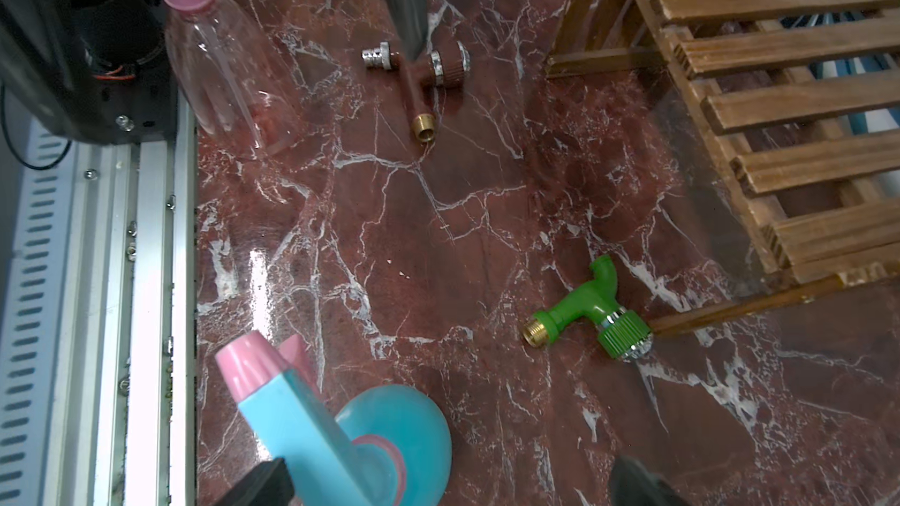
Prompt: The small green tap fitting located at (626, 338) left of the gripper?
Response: No.

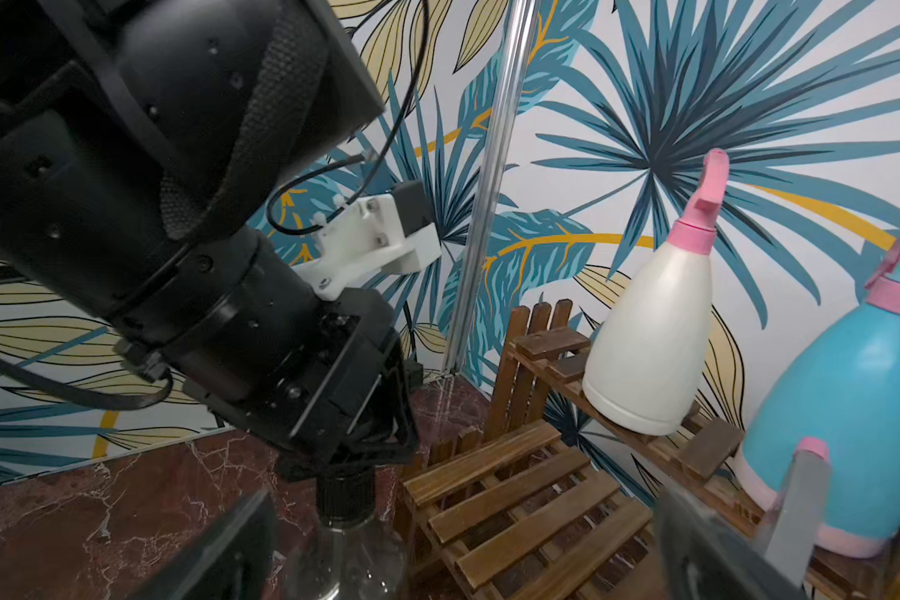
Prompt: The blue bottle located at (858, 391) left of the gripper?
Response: No.

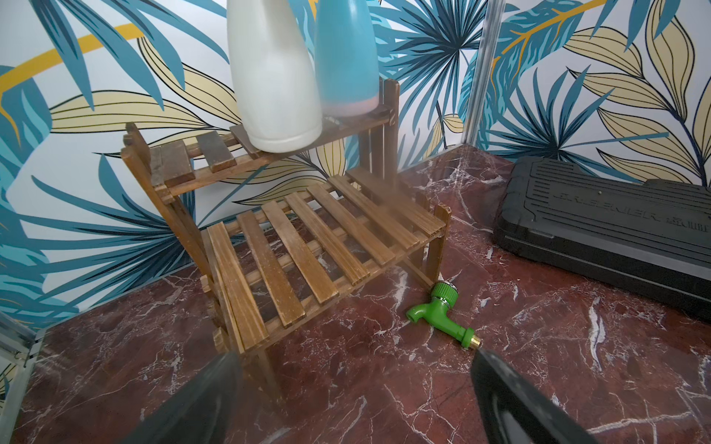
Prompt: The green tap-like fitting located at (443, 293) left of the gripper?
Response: No.

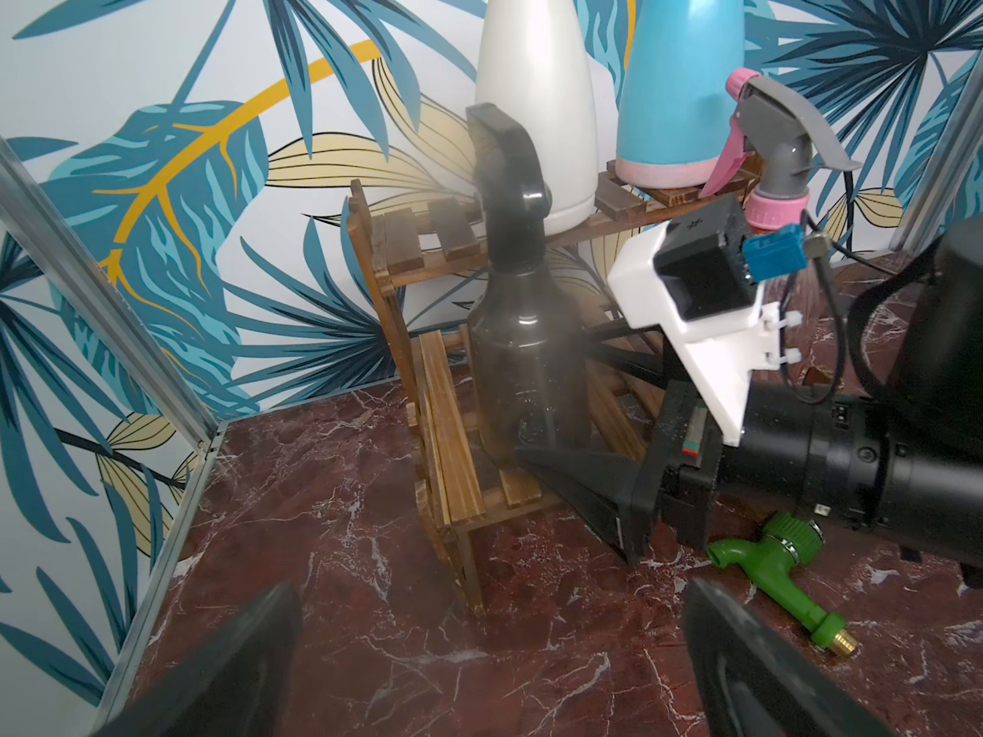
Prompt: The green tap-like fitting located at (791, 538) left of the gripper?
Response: No.

